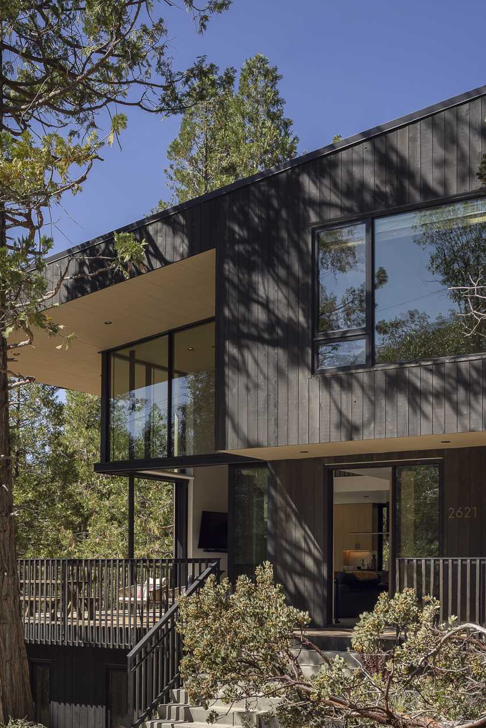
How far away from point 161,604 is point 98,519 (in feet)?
60.6

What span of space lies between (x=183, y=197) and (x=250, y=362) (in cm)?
1783

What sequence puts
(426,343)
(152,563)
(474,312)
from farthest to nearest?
1. (152,563)
2. (426,343)
3. (474,312)

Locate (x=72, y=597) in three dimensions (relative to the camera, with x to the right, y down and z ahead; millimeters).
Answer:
(-2367, 3232, 13534)

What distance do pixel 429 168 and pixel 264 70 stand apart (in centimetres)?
1930

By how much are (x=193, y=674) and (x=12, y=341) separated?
9.99m

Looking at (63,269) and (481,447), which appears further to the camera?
(63,269)

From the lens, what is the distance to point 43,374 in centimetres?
1962

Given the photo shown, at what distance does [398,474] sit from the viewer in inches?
491

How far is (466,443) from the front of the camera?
11.4 m

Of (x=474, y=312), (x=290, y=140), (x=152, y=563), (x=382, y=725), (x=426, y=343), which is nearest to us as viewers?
(x=382, y=725)

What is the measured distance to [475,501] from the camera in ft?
38.7

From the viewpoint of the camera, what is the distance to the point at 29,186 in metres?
11.3

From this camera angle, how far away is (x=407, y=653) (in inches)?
226

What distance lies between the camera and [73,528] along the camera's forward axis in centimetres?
2460

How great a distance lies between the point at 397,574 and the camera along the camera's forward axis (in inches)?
425

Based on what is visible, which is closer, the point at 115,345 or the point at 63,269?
the point at 63,269

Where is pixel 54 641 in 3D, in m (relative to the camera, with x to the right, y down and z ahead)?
(-2.61, 3.83, 13.52)

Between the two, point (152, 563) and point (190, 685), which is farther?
point (152, 563)

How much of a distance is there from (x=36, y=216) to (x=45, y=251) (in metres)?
0.84

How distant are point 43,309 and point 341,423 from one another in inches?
168

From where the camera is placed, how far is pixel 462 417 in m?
10.2

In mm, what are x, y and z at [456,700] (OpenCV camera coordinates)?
(1192, 1874, 5465)
